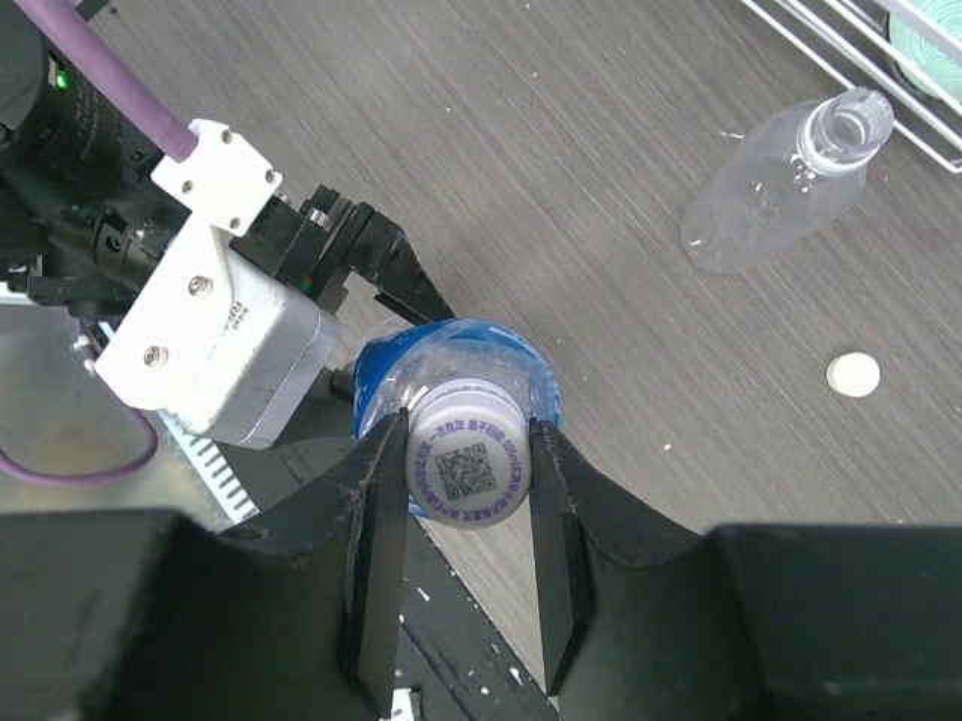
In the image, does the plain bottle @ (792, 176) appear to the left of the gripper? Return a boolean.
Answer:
False
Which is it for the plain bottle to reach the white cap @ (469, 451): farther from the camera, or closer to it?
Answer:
Closer.
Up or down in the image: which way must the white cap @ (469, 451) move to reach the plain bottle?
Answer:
Up.
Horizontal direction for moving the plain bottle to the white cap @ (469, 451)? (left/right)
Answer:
Left.
